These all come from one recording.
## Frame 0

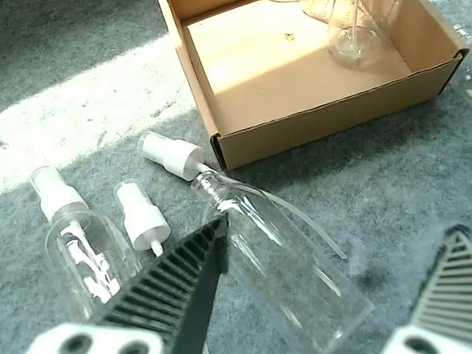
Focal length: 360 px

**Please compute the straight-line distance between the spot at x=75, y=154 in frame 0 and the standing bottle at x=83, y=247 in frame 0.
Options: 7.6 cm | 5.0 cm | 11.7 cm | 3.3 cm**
7.6 cm

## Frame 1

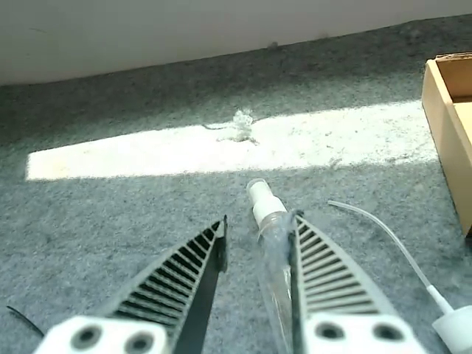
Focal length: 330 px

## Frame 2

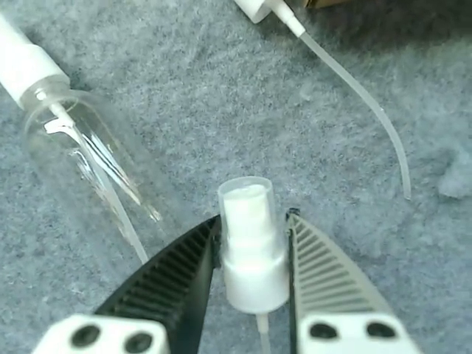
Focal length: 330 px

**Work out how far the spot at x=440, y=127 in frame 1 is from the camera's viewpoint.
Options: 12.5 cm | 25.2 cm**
25.2 cm

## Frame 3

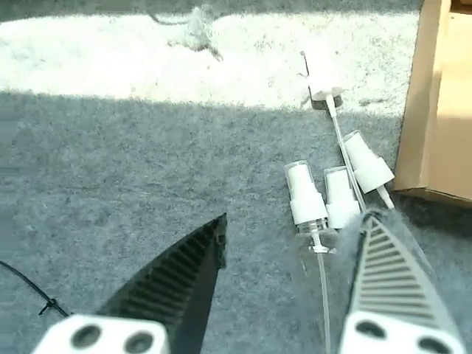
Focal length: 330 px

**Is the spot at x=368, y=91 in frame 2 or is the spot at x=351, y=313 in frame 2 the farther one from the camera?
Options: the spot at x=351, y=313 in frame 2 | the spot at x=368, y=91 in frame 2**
the spot at x=368, y=91 in frame 2

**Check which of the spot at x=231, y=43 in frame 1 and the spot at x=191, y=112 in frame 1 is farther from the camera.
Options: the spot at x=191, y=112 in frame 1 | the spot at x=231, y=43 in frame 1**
the spot at x=231, y=43 in frame 1

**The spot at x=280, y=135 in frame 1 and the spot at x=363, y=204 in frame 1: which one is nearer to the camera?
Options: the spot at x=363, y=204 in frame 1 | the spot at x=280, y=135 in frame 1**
the spot at x=363, y=204 in frame 1

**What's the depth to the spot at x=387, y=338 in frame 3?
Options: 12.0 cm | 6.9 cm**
6.9 cm

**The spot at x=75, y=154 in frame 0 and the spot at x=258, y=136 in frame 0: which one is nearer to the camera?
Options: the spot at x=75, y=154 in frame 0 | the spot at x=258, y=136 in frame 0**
the spot at x=258, y=136 in frame 0

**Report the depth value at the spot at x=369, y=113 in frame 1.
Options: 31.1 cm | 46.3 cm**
31.1 cm

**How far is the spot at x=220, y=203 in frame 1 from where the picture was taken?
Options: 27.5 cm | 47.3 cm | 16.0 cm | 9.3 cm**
27.5 cm

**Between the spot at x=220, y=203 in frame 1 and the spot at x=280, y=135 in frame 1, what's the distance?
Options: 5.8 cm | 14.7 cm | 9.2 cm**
9.2 cm

